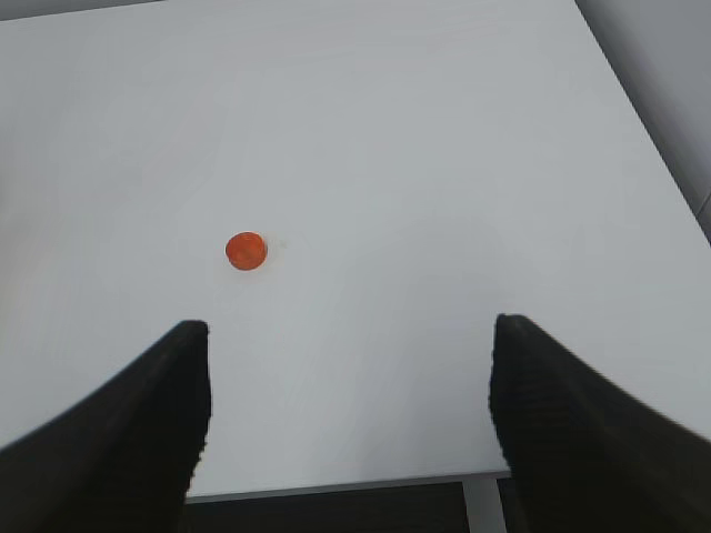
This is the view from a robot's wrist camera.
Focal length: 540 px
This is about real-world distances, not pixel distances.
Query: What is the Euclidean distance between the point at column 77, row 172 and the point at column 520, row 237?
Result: roughly 39.4 centimeters
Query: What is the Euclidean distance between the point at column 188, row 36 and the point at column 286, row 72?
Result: roughly 13.9 centimeters
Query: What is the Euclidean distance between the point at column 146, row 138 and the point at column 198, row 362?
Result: roughly 45.8 centimeters
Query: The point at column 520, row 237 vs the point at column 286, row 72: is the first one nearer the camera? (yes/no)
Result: yes
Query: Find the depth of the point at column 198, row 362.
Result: roughly 11.1 centimeters
